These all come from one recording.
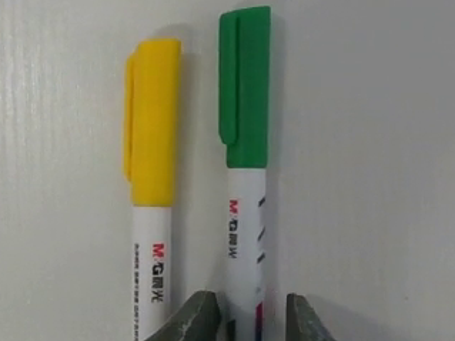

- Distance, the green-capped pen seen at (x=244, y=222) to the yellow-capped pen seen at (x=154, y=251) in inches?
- 1.0 in.
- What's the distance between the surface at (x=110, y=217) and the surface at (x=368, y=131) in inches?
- 2.9 in.
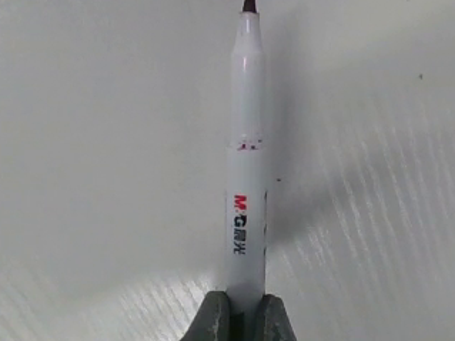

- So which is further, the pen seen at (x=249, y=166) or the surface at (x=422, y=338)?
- The surface at (x=422, y=338).
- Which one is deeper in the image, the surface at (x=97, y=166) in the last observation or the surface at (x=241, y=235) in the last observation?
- The surface at (x=97, y=166) in the last observation.
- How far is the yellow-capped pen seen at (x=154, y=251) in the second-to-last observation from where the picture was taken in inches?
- 5.7 in.
